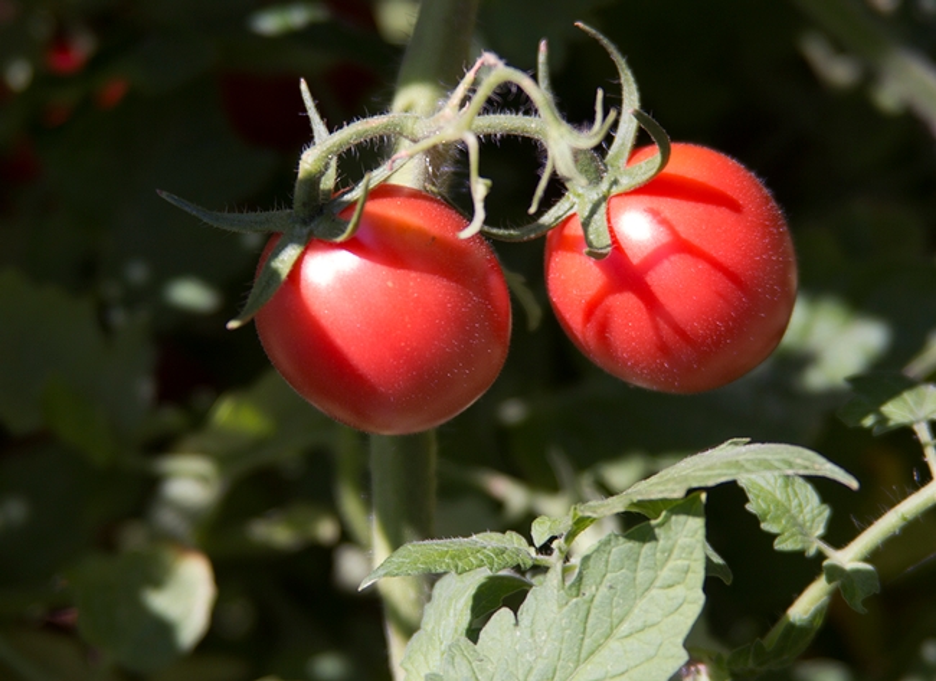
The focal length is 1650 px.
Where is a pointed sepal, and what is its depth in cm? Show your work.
Position in the image: (235, 218)
Edge pixels: (156, 192), (290, 226)
Apparent span = sqrt((290 - 156)**2 + (226 - 192)**2) = 138 px
True span ~ 2.4 cm
Depth = focal length * true span / apparent span = 1650 * 2.4 / 138 = 28.7 cm
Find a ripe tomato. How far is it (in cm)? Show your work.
Position in the image: (392, 317)
Edge pixels: (288, 380), (493, 254)
Apparent span = sqrt((493 - 288)**2 + (380 - 254)**2) = 241 px
True span ~ 4.1 cm
Depth = focal length * true span / apparent span = 1650 * 4.1 / 241 = 28.1 cm
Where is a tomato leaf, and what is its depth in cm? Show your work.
Position in the image: (720, 472)
Edge pixels: (579, 507), (847, 472)
Apparent span = sqrt((847 - 579)**2 + (507 - 472)**2) = 270 px
True span ~ 4.2 cm
Depth = focal length * true span / apparent span = 1650 * 4.2 / 270 = 25.7 cm
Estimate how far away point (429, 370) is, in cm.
28.3
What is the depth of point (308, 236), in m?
0.28
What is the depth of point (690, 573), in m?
0.26
